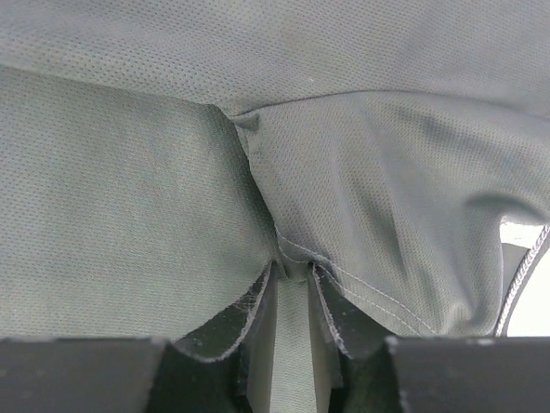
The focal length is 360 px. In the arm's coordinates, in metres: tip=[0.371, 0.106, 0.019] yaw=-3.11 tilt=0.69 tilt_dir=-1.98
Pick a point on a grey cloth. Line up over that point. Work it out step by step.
Grey cloth: pixel (401, 125)
Going straight down, the gripper lands at: (288, 272)
Error right in the picture ≈ 0.050 m
Error up in the picture ≈ 0.059 m
Picture right, in the arm's axes = (cos(yaw), sin(yaw)) = (cos(-3.11), sin(-3.11)) = (-1.000, -0.032)
Picture up, in the arm's axes = (-sin(yaw), cos(yaw)) = (0.032, -1.000)
Move = error right × picture right + error up × picture up = 0.050 × (-1.000, -0.032) + 0.059 × (0.032, -1.000) = (-0.048, -0.061) m
New position = tip + move = (0.371, 0.106) + (-0.048, -0.061) = (0.323, 0.045) m
Distance to move = √((-0.048)² + (-0.061)²) = 0.078 m
Lined up to begin with (within 0.02 m)? 0.078 ≥ 0.02, so no
